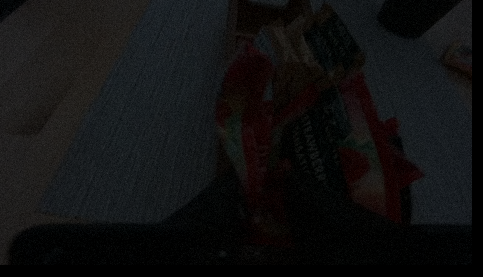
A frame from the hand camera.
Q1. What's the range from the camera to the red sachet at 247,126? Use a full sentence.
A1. The red sachet at 247,126 appears at a camera distance of 10.3 cm.

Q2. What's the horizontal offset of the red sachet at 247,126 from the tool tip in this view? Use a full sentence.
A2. The off-center distance of the red sachet at 247,126 from the gripper centerline is 0.6 cm to the left.

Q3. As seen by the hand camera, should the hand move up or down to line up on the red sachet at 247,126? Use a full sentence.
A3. Per the wrist feed, pointing the jaws at the red sachet at 247,126 needs a move up.

